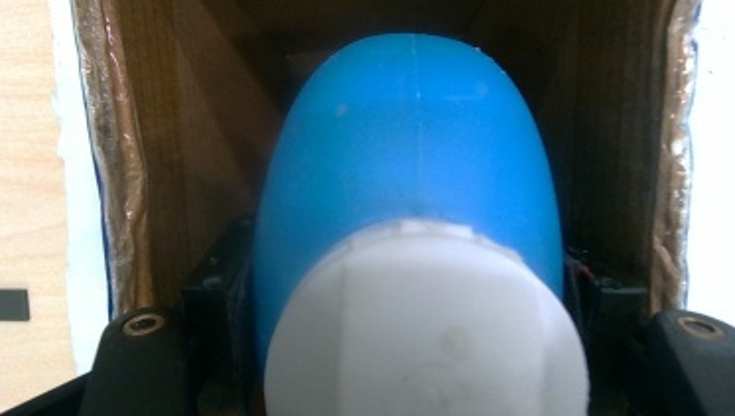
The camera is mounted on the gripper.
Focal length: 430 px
depth of the open cardboard box @ (176, 154) 94 mm
Distance of the spot at (16, 263) from the lens? 266 mm
How much distance separates the camera from the bottle @ (414, 162)? 73 mm
What is the distance between the camera and the spot at (296, 379)? 60 mm
Is it the spot at (615, 202) or the spot at (44, 346) that's closer to the camera? The spot at (615, 202)
Is the spot at (198, 10) at less than 50 mm from the camera? Write 1 for yes and 0 for no. 0
How far away from the viewer does the spot at (566, 28) sit? 103 mm
